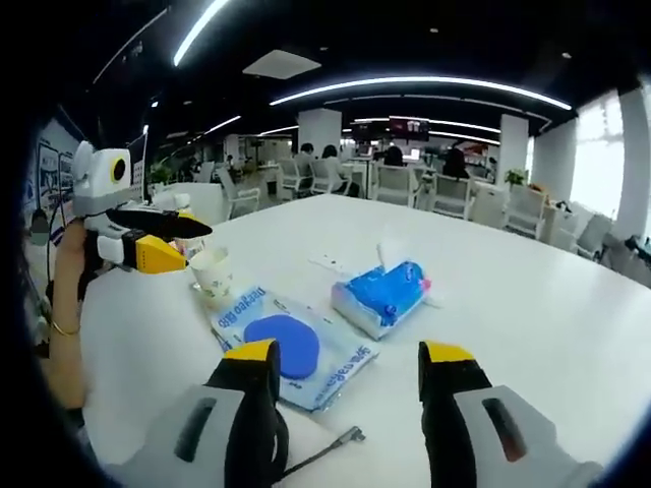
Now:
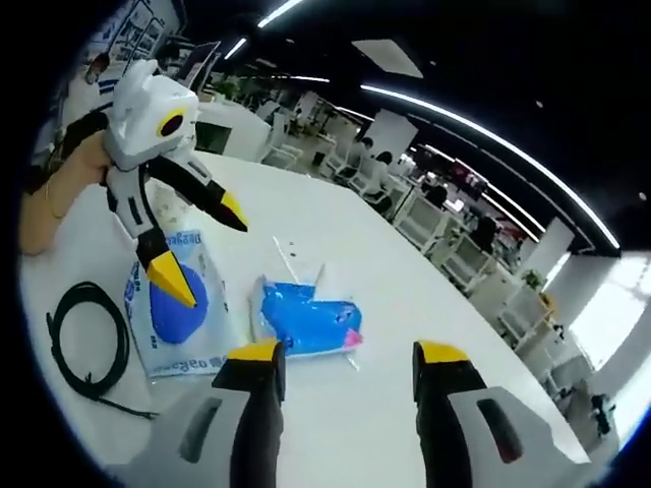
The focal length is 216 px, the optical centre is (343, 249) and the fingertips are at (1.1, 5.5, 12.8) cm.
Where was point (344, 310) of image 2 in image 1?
[407, 269]
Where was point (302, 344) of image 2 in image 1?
[400, 306]
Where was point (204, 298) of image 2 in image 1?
[305, 326]
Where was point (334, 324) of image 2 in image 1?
[407, 283]
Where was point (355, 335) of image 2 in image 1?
[425, 281]
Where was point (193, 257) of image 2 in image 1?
[268, 306]
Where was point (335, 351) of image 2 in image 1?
[418, 301]
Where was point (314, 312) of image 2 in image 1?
[393, 280]
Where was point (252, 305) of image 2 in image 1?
[339, 309]
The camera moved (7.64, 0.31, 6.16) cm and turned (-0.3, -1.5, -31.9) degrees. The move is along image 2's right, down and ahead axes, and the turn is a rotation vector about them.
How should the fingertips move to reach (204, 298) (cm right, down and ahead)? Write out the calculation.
Same point in image 1: (305, 326)
Lens distortion: too large to triangulate
Estimated depth ≈ 21.5 cm
Right of the camera ≈ -16.6 cm
Down from the camera ≈ 5.8 cm
From the fingertips = (right, down, depth) - fingertips = (-16.6, 5.8, 21.5) - (1.1, 5.5, 12.8) = (-17.7, 0.3, 8.7) cm
Between the fingers? no
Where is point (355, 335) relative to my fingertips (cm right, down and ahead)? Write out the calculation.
Same point in image 1: (425, 281)
Lens distortion: too large to triangulate
Estimated depth ≈ 25.8 cm
Right of the camera ≈ 1.4 cm
Down from the camera ≈ 10.8 cm
From the fingertips = (right, down, depth) - fingertips = (1.4, 10.8, 25.8) - (1.1, 5.5, 12.8) = (0.3, 5.3, 13.0) cm
Between the fingers? no
